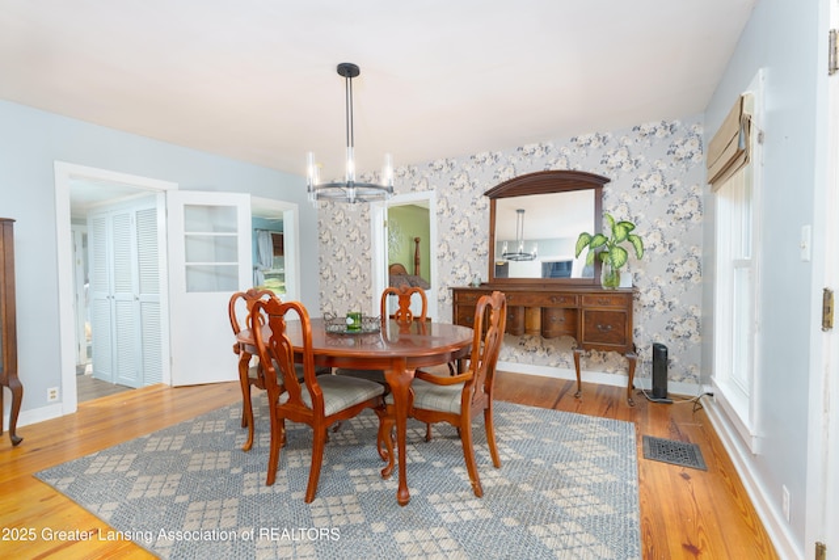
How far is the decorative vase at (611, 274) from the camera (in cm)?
316.3
